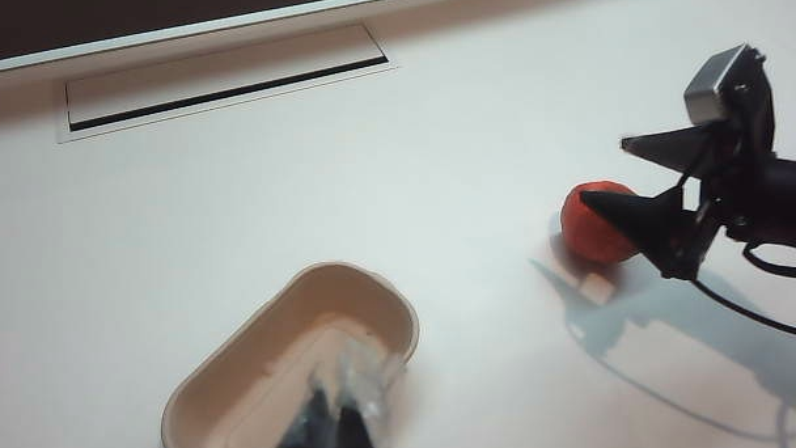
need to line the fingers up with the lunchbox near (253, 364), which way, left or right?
left
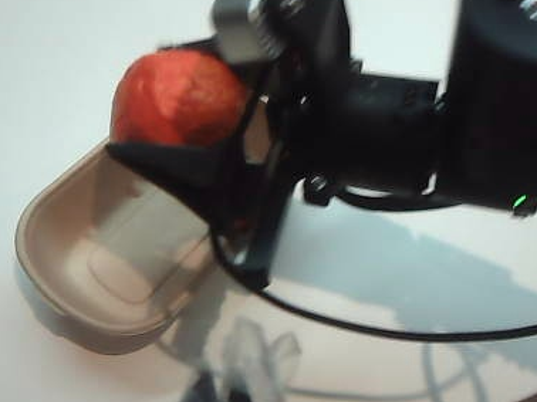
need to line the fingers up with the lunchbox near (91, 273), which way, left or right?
left
